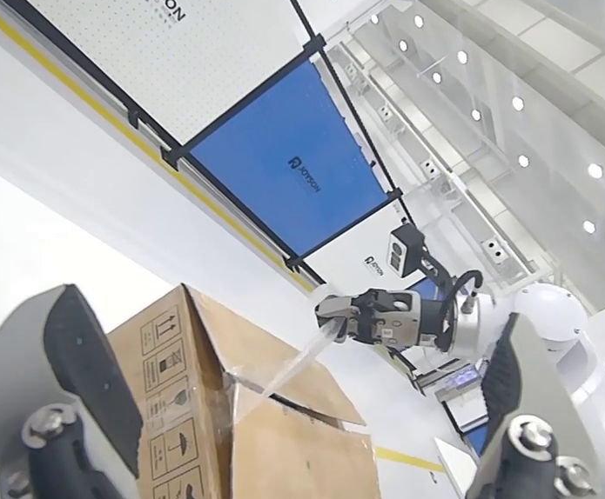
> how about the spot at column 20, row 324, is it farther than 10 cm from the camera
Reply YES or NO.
NO.
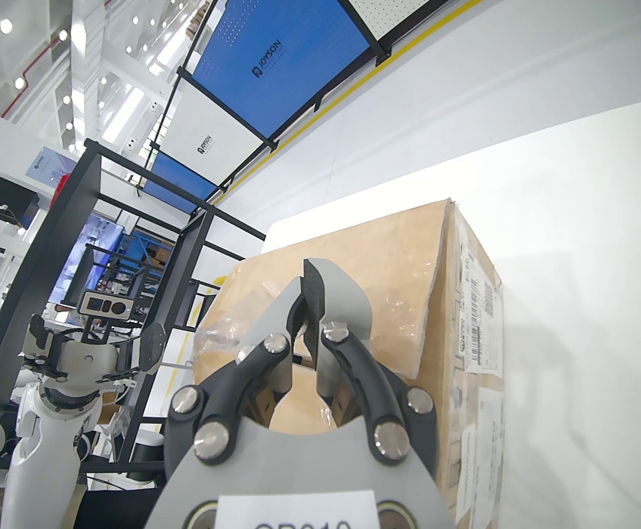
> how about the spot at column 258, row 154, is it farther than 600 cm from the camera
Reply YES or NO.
NO.
